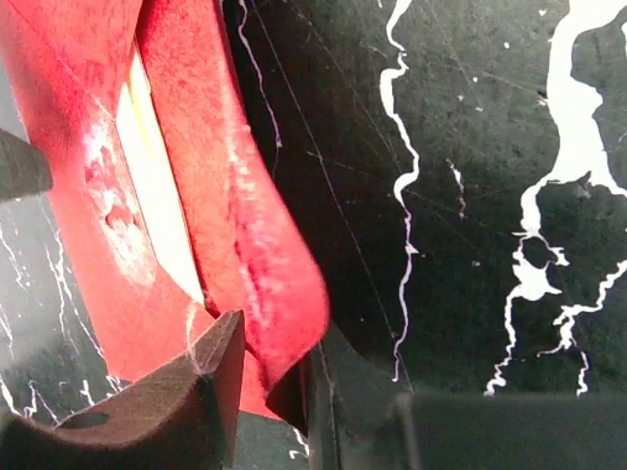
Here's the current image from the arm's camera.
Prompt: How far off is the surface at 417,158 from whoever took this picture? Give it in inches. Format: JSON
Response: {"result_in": 4.9}

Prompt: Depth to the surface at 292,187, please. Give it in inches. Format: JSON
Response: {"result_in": 5.8}

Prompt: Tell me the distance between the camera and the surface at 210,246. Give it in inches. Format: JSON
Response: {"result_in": 6.6}

